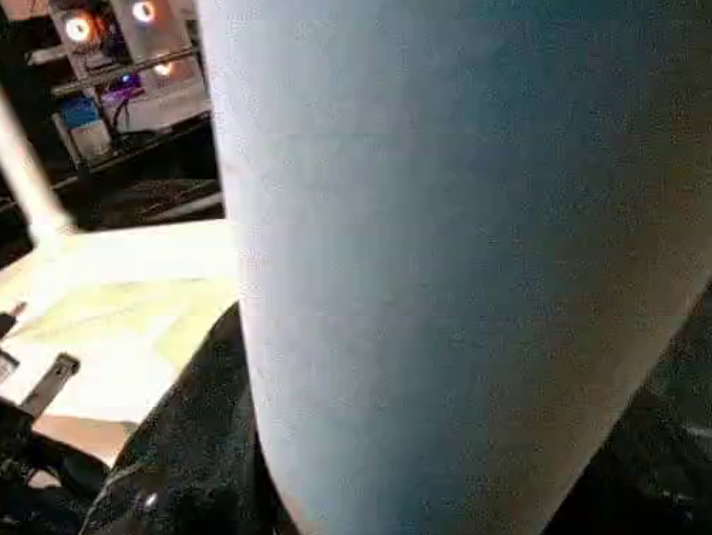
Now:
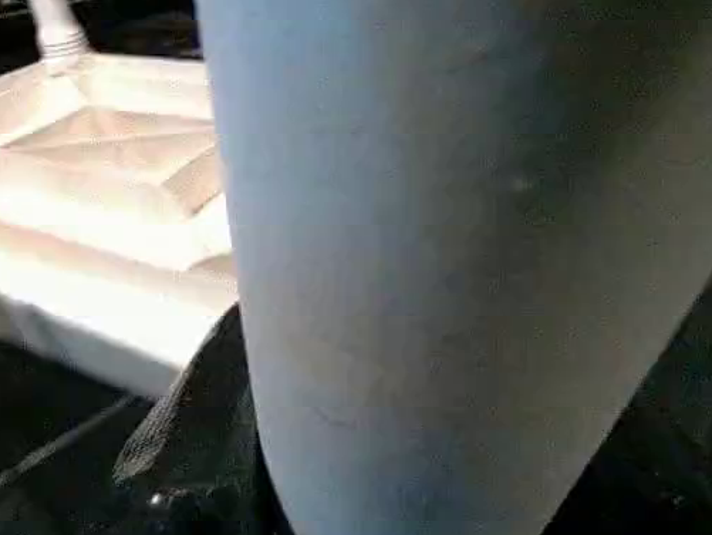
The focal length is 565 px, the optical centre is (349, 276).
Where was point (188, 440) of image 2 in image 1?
on the gripper
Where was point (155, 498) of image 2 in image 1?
on the gripper
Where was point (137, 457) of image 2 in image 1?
on the gripper
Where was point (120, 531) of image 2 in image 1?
on the gripper
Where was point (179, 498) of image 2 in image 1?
on the gripper
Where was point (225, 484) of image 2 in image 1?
on the gripper
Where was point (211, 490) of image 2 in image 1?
on the gripper
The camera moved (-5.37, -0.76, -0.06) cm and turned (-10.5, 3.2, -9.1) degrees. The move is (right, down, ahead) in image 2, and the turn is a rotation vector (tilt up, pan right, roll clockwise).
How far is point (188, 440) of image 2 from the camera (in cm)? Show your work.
Match in image 1: it moves with the camera, so can't triangulate
Depth ≈ 6.9 cm
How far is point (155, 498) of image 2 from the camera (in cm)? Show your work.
Match in image 1: it moves with the camera, so can't triangulate
Depth ≈ 6.1 cm
